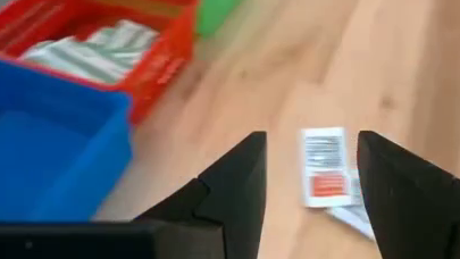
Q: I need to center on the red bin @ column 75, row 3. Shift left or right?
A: From what I can see, left.
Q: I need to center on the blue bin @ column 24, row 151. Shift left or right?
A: From what I can see, left.
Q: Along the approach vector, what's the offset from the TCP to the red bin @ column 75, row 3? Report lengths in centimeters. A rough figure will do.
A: The red bin @ column 75, row 3 is 26 centimeters ahead.
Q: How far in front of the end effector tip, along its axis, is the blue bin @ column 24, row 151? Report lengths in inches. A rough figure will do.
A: Approx. 5 inches.
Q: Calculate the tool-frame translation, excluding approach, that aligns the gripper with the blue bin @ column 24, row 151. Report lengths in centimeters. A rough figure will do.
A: You'd move 20 centimeters to the left and 8 centimeters down.
